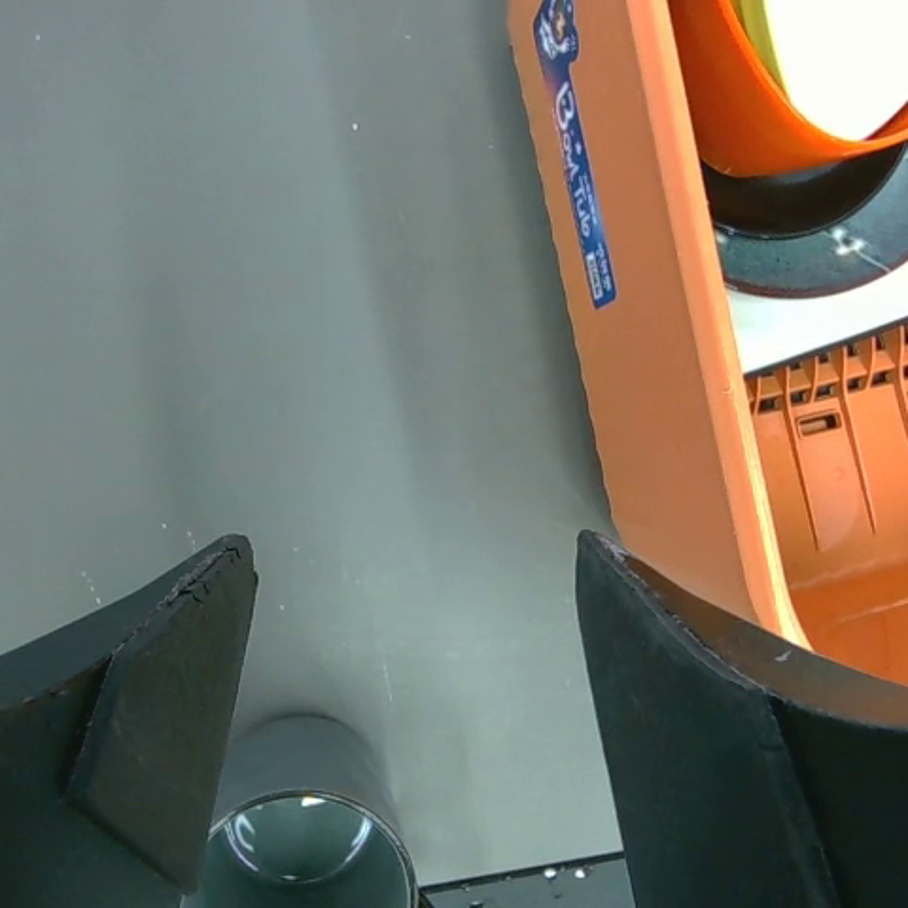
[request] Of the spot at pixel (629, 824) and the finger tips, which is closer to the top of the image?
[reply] The finger tips are nearer the top of the image than the spot at pixel (629, 824).
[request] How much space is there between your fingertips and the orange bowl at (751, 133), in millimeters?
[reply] The distance separating the orange bowl from the fingertips is 231 millimeters.
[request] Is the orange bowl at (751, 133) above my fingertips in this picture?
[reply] Yes.
